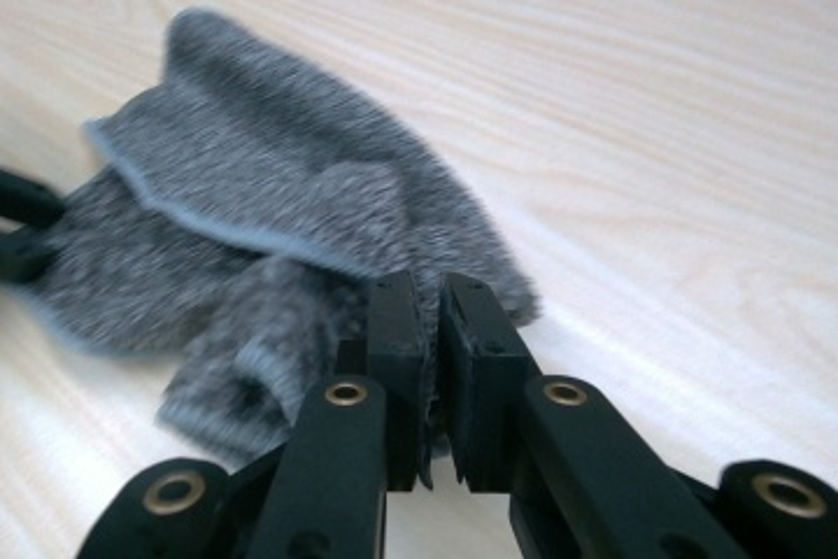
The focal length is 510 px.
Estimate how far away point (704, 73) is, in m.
0.234
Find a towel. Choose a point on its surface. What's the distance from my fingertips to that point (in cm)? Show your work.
Where the fingertips would meet: pixel (420, 318), depth ≈ 11.2 cm
Towel: pixel (273, 196), depth ≈ 19.8 cm
Ahead = object depth − fingertip depth = 19.8 − 11.2 = 8.6 cm
Right of the fingertips ≈ -5.1 cm
Down from the fingertips ≈ -4.1 cm
Distance = √(ahead² + right² + down²) = √(8.6² + (-5.1)² + (-4.1)²) = 10.8 cm
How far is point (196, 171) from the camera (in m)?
0.217
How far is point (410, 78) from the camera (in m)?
0.250
